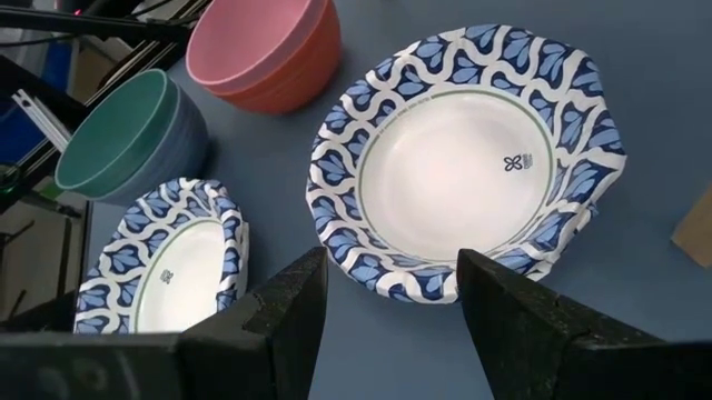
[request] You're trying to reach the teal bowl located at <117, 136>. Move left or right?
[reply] left
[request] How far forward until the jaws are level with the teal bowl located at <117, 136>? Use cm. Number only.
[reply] 32.2
